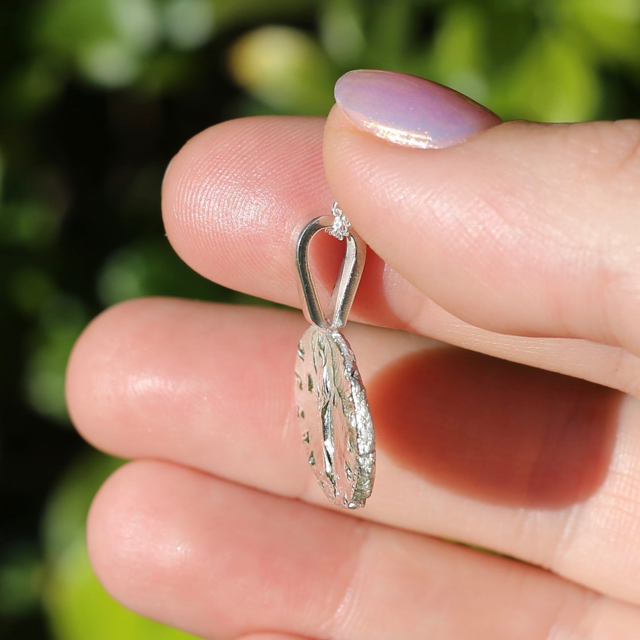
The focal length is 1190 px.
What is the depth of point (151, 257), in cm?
14.5
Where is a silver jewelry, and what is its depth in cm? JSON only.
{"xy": [334, 374], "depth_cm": 10.4}
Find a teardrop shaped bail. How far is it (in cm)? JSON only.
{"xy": [343, 276], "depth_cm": 10.6}
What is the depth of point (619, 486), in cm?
11.6
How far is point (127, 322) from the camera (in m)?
0.122
